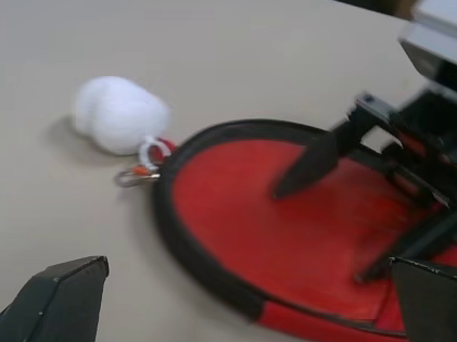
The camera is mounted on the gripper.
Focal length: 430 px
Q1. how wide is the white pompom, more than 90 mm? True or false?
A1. False.

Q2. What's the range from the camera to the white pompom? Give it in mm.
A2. 275 mm.

